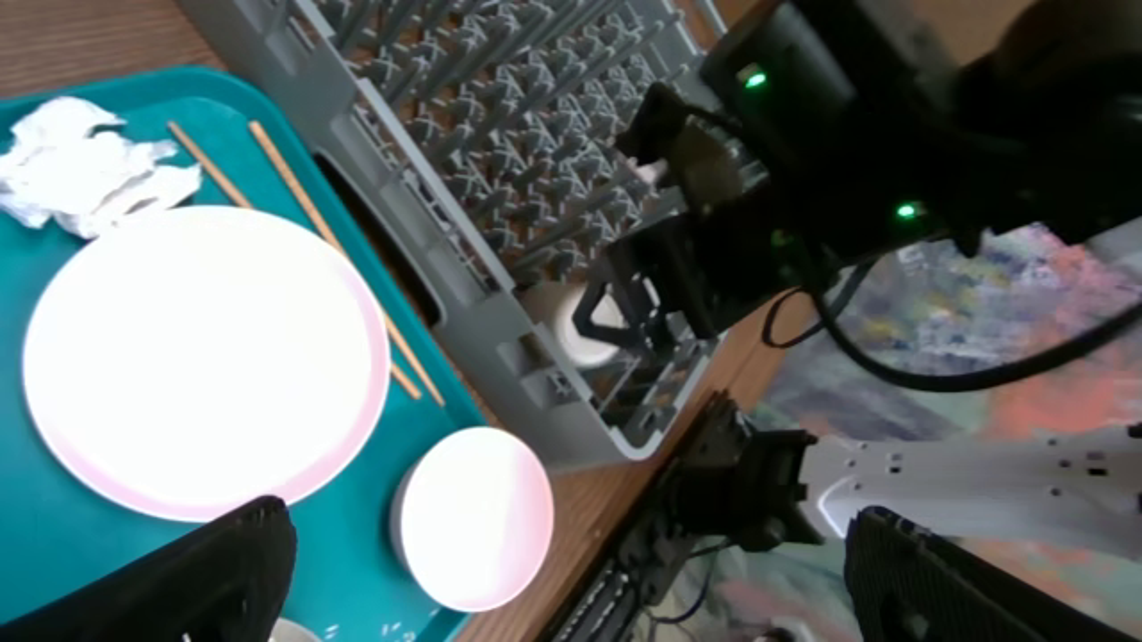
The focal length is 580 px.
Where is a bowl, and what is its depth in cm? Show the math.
Pixel: (473, 502)
Opposite edges: (415, 581), (538, 459)
Size in the image = √((538 − 415)² + (581 − 459)²) = 173 px
True size ≈ 11.7 cm
Distance from the camera = focal length × true size ÷ size in the image = 580 × 11.7 ÷ 173 = 39.2 cm
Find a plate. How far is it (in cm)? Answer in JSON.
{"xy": [207, 339], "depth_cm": 35.0}
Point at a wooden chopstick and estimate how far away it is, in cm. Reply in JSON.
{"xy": [256, 125], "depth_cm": 39.7}
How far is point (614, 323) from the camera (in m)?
0.352
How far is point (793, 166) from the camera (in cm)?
24.3
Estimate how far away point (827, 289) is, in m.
0.282
